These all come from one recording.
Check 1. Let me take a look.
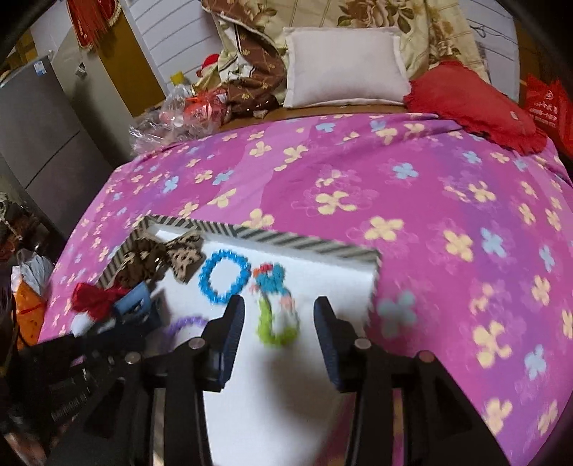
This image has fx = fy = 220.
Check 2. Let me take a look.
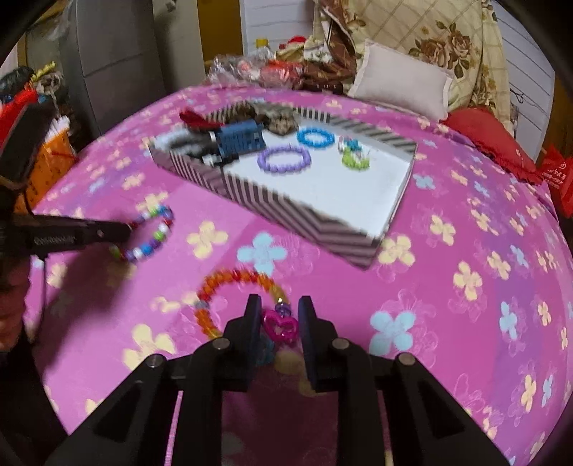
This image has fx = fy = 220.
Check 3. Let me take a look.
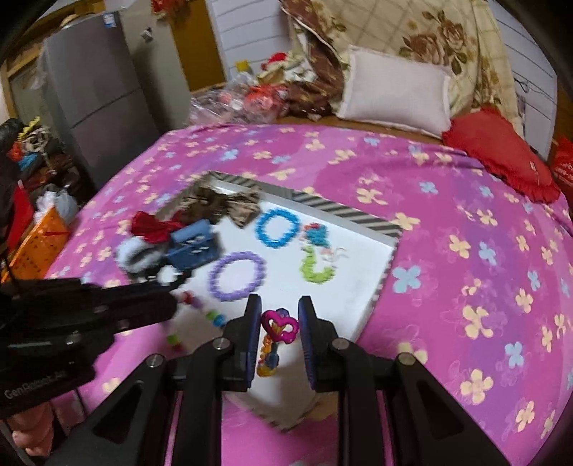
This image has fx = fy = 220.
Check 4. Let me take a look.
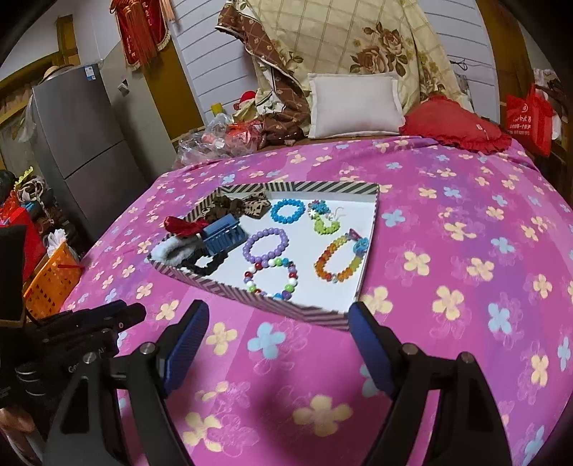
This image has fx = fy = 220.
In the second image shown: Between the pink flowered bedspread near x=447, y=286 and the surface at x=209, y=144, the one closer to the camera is the pink flowered bedspread near x=447, y=286.
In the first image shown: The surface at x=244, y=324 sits 19 cm from the camera.
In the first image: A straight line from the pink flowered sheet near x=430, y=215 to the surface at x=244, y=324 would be 23 cm long.
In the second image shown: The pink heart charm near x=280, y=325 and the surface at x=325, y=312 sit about 3 cm from each other.
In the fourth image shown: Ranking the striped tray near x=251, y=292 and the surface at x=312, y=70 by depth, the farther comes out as the surface at x=312, y=70.
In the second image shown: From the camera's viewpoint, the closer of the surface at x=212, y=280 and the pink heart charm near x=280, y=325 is the pink heart charm near x=280, y=325.
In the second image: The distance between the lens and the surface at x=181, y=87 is 129 cm.
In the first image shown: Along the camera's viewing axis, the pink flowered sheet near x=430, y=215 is 20 cm out.
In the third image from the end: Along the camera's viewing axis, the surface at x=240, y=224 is 20 cm out.
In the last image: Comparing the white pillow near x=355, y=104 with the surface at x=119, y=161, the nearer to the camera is the white pillow near x=355, y=104.
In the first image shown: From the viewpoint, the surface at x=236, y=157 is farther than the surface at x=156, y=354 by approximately 21 cm.
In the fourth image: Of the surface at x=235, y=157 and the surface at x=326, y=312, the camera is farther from the surface at x=235, y=157.
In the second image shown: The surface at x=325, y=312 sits 14 cm from the camera.
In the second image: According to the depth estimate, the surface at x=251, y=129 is 26 cm from the camera.
